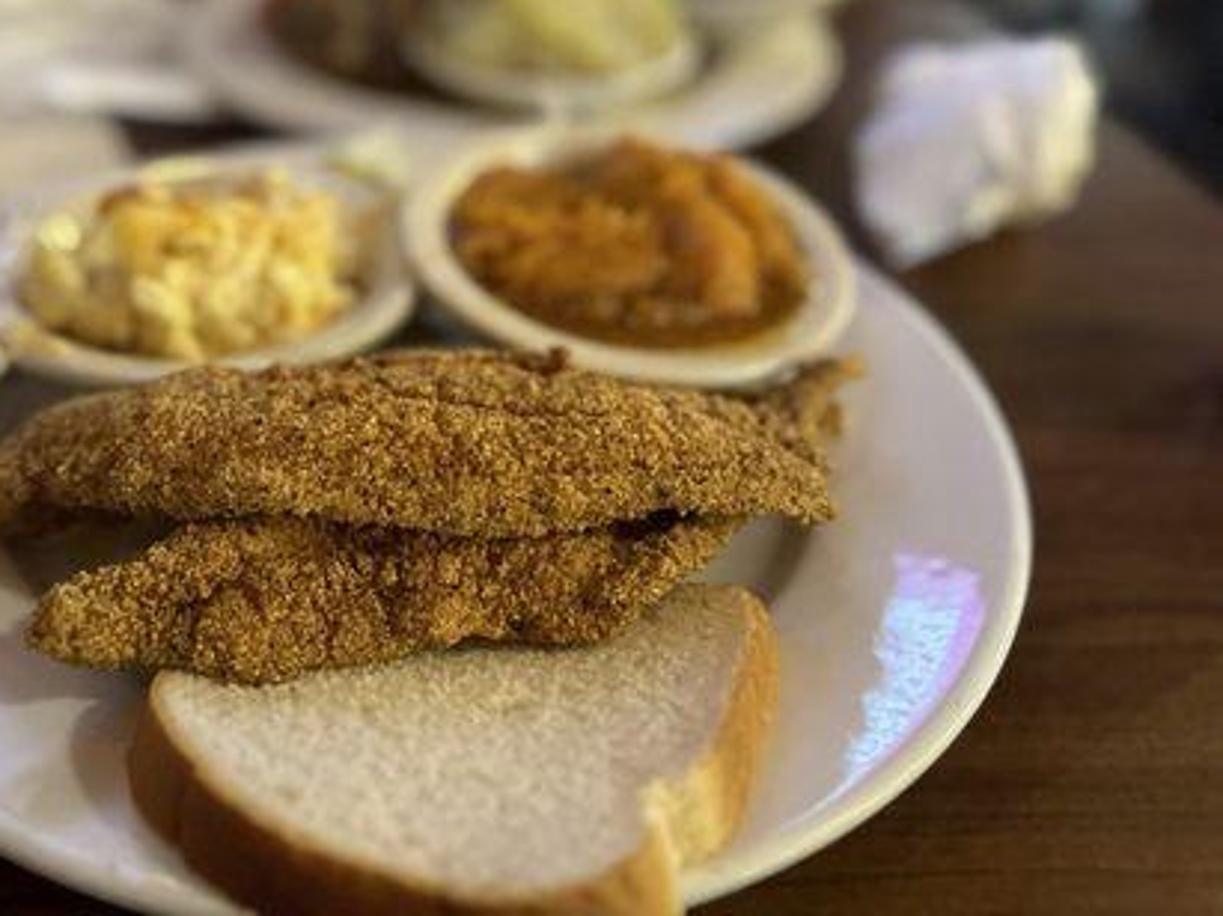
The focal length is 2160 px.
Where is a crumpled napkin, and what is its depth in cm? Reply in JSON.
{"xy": [974, 144], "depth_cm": 68.4}
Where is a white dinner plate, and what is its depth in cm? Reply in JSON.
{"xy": [322, 102], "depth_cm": 75.7}
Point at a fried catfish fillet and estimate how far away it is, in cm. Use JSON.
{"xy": [415, 447], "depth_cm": 49.6}
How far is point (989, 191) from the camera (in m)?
0.68
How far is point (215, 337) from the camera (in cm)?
57.6
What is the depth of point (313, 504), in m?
0.49
